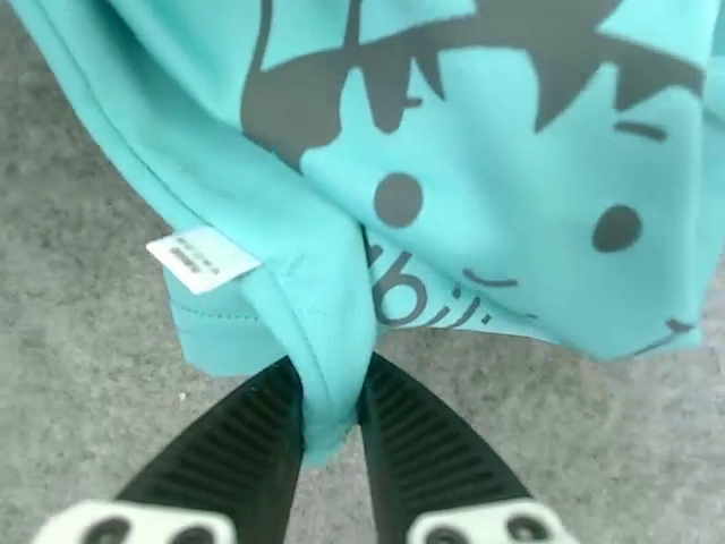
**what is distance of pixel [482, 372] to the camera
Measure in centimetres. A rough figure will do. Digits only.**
18

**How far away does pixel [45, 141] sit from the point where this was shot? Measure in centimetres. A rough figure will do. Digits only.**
14

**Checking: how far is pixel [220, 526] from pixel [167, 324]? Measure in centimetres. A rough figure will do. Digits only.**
11

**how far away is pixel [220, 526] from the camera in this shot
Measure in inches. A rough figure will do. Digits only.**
3

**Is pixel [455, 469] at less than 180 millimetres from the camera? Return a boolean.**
true

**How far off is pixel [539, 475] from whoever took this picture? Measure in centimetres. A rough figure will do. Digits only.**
20

